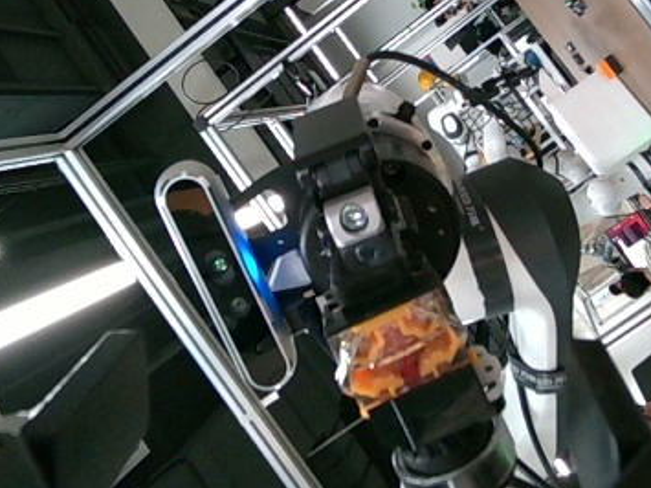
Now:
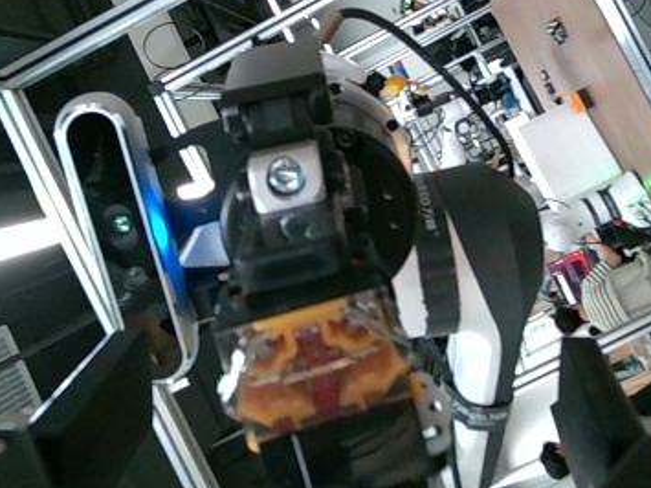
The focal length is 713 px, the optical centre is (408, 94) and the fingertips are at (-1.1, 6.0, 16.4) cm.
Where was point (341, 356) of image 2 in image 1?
[415, 341]
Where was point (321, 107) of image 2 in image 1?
[369, 158]
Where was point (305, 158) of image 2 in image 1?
[365, 201]
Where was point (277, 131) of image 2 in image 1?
[341, 182]
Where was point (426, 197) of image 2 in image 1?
[467, 197]
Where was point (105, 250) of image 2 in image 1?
[211, 289]
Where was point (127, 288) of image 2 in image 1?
[234, 317]
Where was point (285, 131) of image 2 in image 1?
[346, 182]
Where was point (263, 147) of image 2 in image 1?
[332, 197]
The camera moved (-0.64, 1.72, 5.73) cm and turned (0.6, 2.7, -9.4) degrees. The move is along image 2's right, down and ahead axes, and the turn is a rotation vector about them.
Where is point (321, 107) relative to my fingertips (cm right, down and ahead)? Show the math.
Same point in image 1: (369, 158)
Lens distortion: small
Corrected for the turn = (369, 158) rotated by (-0.6, -2.7, 9.4) degrees = (325, 156)
Disparity in y = 156 − 107 = 49 px
Pixels from centre = 156 − 94 = 62 px
Depth = (focal length × move down − pixels from centre × move ahead) ÷ disparity = (713 × 1.72 − 62 × 5.73) ÷ 49 = (1226.36 − 355.26) ÷ 49 = 871.1 ÷ 49 = 17.8 cm
Right of the camera = (x − centre x) × depth ÷ focal length = (321 − 408) × 17.8 ÷ 713 = -2.2 cm
Down from the camera = (y − centre y) × depth ÷ focal length = (107 − 94) × 17.8 ÷ 713 = 0.3 cm
Offset = (right, down, depth) − fingertips = (-2.2, 0.3, 17.8) − (-1.1, 6.0, 16.4) = (-1.1, -5.7, 1.4) cm
Between the fingers? no
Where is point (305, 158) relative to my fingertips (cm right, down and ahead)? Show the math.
Same point in image 1: (365, 201)
Lens distortion: small
Corrected for the turn = (365, 201) rotated by (-0.6, -2.7, 9.4) degrees = (314, 198)
Disparity in y = 198 − 158 = 40 px
Pixels from centre = 198 − 94 = 104 px
Depth = (focal length × move down − pixels from centre × move ahead) ÷ disparity = (713 × 1.72 − 104 × 5.73) ÷ 40 = (1226.36 − 595.92) ÷ 40 = 630.44 ÷ 40 = 15.8 cm
Right of the camera = (x − centre x) × depth ÷ focal length = (305 − 408) × 15.8 ÷ 713 = -2.3 cm
Down from the camera = (y − centre y) × depth ÷ focal length = (158 − 94) × 15.8 ÷ 713 = 1.4 cm
Offset = (right, down, depth) − fingertips = (-2.3, 1.4, 15.8) − (-1.1, 6.0, 16.4) = (-1.2, -4.6, -0.6) cm
Between the fingers? no
